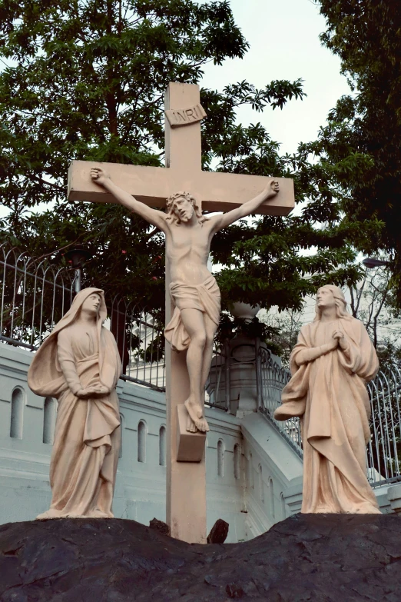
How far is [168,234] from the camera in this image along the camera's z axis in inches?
274

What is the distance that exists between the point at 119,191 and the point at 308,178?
19.4 ft

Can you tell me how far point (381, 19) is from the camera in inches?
712

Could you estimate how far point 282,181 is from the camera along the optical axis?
7.53 metres

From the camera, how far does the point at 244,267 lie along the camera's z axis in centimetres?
1149

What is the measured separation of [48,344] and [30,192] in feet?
23.0

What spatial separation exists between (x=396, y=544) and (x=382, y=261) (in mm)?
14924

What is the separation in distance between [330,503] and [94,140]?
25.2ft

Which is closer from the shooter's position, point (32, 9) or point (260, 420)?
point (260, 420)

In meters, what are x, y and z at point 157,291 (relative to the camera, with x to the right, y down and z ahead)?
(-0.60, -0.14, 11.54)

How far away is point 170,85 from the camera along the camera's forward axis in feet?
25.0

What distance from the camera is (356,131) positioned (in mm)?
19328

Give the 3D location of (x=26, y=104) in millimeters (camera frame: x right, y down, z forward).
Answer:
(-2589, -2926, 12461)

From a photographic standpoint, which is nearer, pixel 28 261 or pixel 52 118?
pixel 28 261

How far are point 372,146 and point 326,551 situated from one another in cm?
1576

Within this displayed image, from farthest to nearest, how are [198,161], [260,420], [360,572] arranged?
1. [260,420]
2. [198,161]
3. [360,572]

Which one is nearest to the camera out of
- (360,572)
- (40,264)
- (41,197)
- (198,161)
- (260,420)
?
(360,572)

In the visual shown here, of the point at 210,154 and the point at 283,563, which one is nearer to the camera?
the point at 283,563

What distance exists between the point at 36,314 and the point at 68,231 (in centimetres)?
146

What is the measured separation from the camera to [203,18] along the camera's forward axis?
42.6ft

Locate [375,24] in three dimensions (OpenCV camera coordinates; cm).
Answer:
(380, -600, 1822)

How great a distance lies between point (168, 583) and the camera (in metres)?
4.48

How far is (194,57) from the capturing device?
41.4ft
